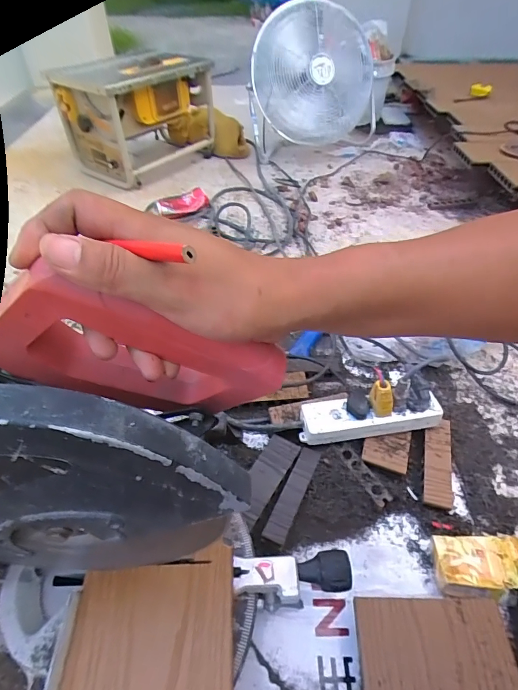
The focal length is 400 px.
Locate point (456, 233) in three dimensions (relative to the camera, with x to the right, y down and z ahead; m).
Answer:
(0.132, -0.075, 0.268)

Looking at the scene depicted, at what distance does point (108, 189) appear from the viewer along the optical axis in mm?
1208

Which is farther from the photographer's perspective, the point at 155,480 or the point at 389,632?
the point at 389,632

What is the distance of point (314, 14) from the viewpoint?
1085 mm

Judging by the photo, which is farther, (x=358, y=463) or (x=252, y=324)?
(x=358, y=463)

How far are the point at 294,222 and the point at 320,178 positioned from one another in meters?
0.284

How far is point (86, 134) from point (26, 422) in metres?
1.168

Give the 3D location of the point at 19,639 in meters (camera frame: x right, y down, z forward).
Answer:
(-0.206, 0.253, 0.345)

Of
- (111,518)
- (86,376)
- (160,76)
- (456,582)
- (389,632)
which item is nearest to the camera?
(111,518)

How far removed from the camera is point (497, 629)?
0.383 metres

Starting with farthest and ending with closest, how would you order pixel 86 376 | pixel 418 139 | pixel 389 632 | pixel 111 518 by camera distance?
pixel 418 139 → pixel 389 632 → pixel 86 376 → pixel 111 518

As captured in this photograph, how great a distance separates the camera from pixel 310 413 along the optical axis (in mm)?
569

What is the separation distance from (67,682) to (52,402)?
11.14 inches

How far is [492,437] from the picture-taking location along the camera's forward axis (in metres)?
0.606

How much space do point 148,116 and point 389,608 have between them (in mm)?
1223

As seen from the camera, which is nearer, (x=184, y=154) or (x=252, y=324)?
(x=252, y=324)

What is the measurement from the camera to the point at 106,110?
100.8 cm

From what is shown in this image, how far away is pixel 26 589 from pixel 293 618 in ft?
0.900

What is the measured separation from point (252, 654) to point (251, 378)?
33.2cm

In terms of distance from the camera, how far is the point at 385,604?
1.342ft

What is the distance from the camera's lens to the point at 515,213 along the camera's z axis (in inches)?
10.52

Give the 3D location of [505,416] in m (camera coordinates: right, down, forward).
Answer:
(0.388, 0.113, 0.632)

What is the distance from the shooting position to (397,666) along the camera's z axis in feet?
1.230
